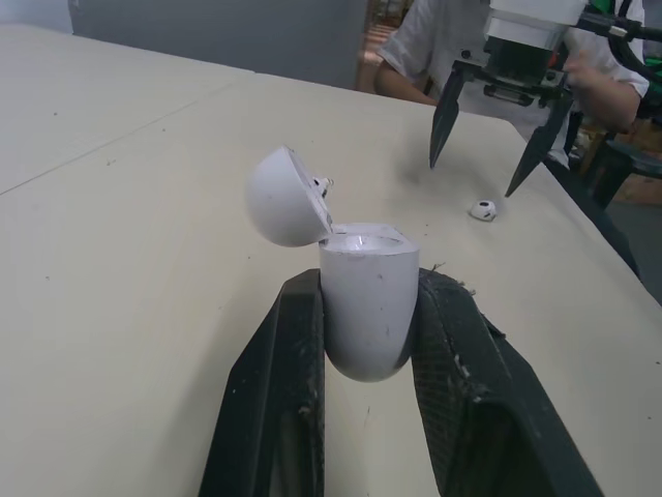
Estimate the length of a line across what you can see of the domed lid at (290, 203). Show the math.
Actual size: about 1.9 cm
Endpoints: (251, 171), (327, 234)
Apparent size = sqrt((327 - 251)^2 + (234 - 171)^2) = 99 px
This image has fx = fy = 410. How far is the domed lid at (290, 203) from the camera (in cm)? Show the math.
Distance = focal length * actual size / apparent size = 410 * 1.9 / 99 = 7.9 cm
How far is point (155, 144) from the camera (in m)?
0.34
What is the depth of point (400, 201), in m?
0.33
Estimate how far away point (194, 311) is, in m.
0.19
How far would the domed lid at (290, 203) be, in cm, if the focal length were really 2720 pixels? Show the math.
Distance = focal length * actual size / apparent size = 2720 * 1.9 / 99 = 52.2 cm
